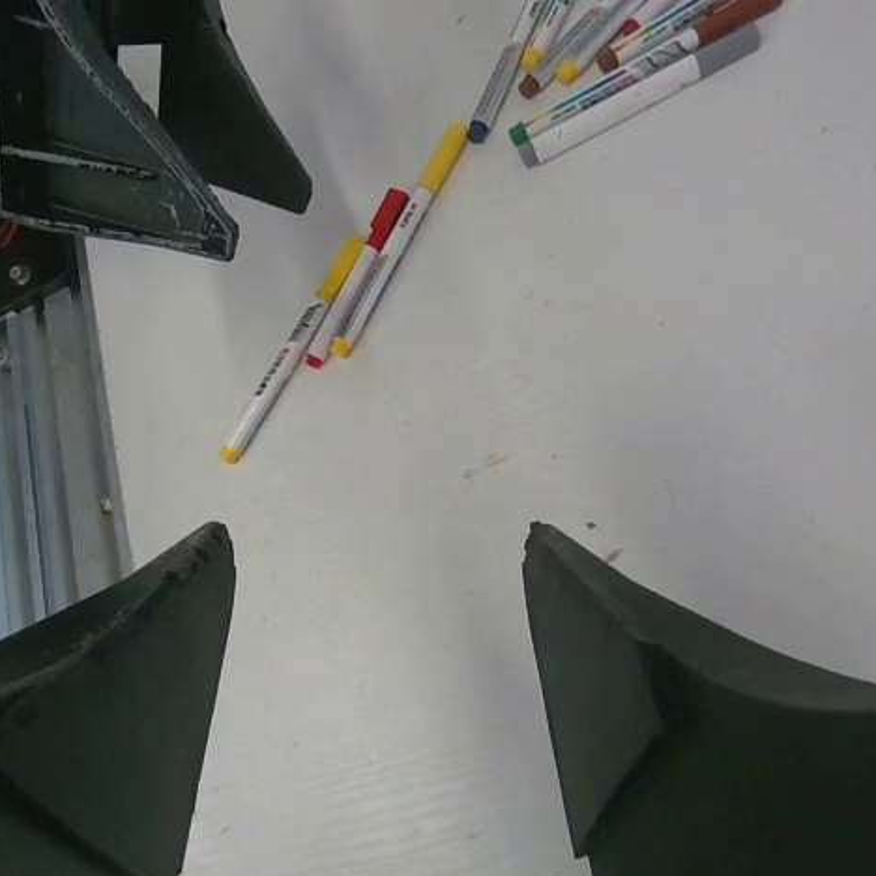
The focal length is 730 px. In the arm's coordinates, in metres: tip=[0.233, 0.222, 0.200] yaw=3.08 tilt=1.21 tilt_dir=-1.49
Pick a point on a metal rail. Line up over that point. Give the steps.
Metal rail: at (12, 431)
Spot straight below the gripper: (528, 616)
Gap right in the picture ≈ -0.315 m
Gap up in the picture ≈ 0.121 m
Picture right, in the arm's axes = (cos(yaw), sin(yaw)) = (cos(3.08), sin(3.08)) = (-0.998, 0.062)
Picture up, in the arm's axes = (-sin(yaw), cos(yaw)) = (-0.062, -0.998)
Move = gap right × picture right + gap up × picture up = -0.315 × (-0.998, 0.062) + 0.121 × (-0.062, -0.998) = (0.307, -0.140) m
New position = tip + move = (0.233, 0.222) + (0.307, -0.140) = (0.540, 0.082) m
Length of the move = √(0.307² + (-0.140)²) = 0.337 m
Lined up already (within 0.02 m)? 0.337 ≥ 0.02, so no
